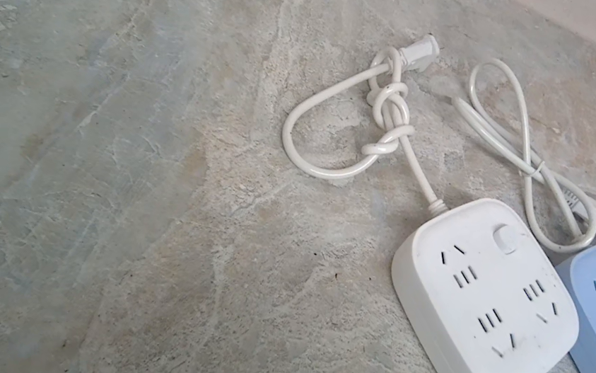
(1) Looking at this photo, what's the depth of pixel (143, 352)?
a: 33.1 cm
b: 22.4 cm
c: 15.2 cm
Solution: b
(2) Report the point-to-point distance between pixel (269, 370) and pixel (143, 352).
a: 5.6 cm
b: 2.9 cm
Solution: a
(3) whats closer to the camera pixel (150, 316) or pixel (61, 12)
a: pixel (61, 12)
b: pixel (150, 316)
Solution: b
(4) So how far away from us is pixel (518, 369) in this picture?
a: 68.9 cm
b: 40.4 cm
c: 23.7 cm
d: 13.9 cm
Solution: c
